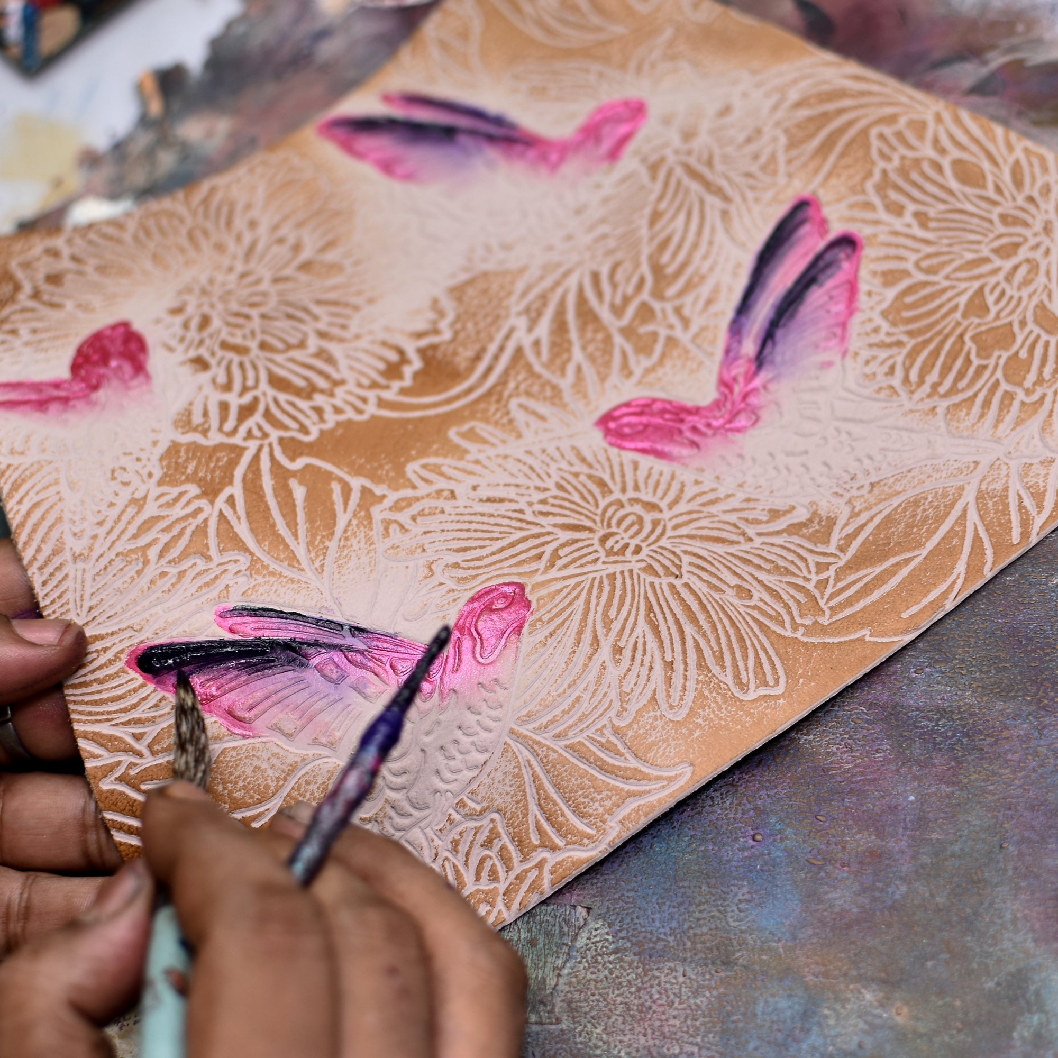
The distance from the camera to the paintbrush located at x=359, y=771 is 25 cm.
